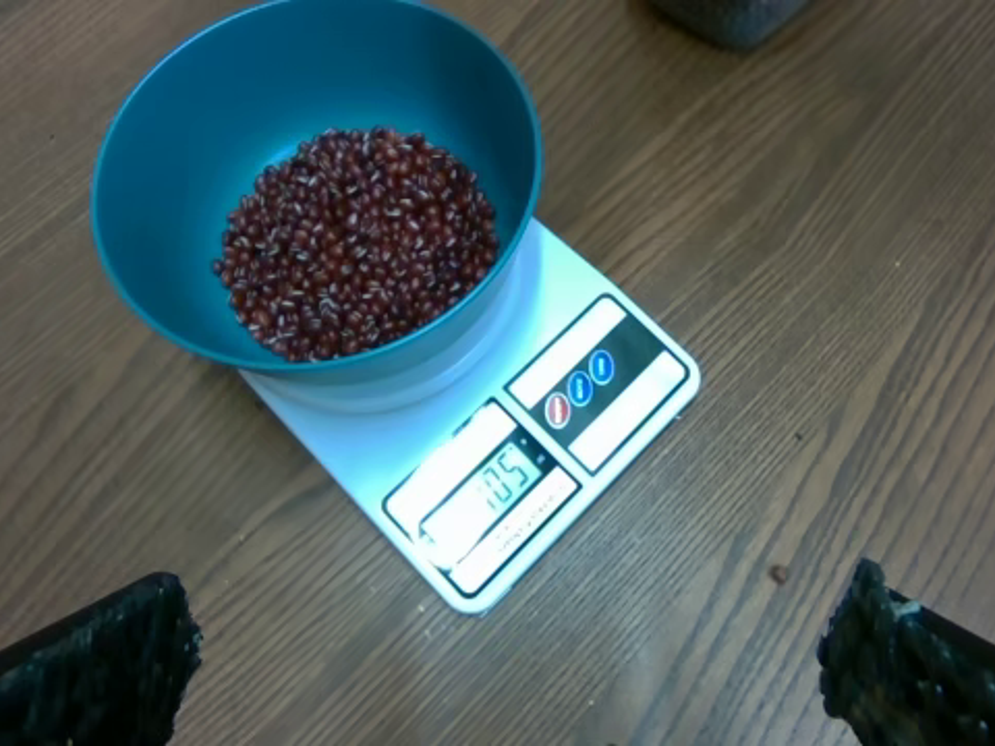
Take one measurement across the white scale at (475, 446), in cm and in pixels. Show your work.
True span ≈ 15.0 cm
Edge pixels: (355, 503), (590, 268)
Span in pixels = sqrt((590 - 355)^2 + (503 - 268)^2) = 332 px
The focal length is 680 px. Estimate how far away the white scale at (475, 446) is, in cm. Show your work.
Depth = focal length * true span / span in pixels = 680 * 15.0 / 332 = 30.7 cm
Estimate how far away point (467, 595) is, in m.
0.28
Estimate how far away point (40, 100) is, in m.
0.39
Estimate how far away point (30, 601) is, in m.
0.29
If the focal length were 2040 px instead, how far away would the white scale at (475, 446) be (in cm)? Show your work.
Depth = focal length * true span / span in pixels = 2040 * 15.0 / 332 = 92.2 cm
